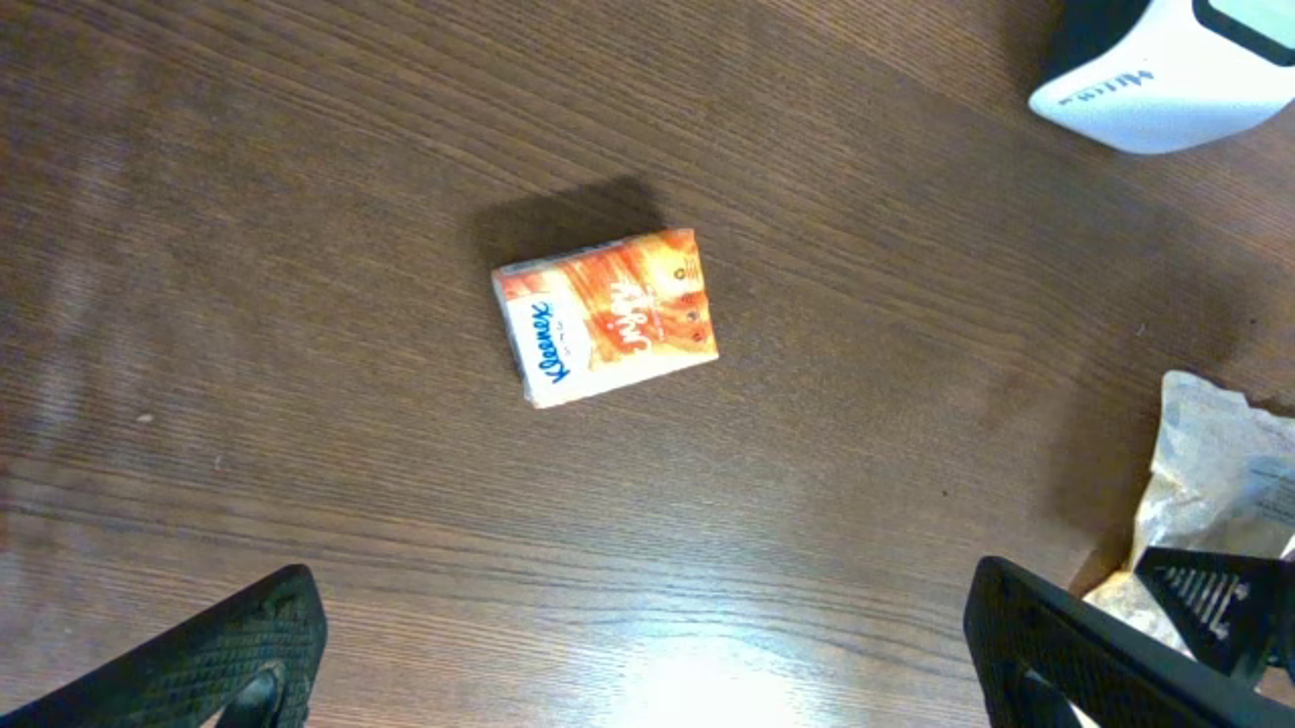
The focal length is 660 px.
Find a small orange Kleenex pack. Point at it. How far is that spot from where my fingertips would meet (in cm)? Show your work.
Where the fingertips would meet: at (641, 597), depth ≈ 9.5 cm
Small orange Kleenex pack: at (606, 320), depth ≈ 24.1 cm
Ahead = object depth - fingertip depth = 24.1 - 9.5 = 14.6 cm
Right of the fingertips ≈ -1.4 cm
Down from the fingertips ≈ -5.0 cm
Total distance = sqrt(ahead^2 + right^2 + down^2) = sqrt(14.6^2 + (-1.4)^2 + (-5.0)^2) = 15.5 cm
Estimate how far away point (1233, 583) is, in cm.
30.8
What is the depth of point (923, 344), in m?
0.314
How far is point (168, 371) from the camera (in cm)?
23.2
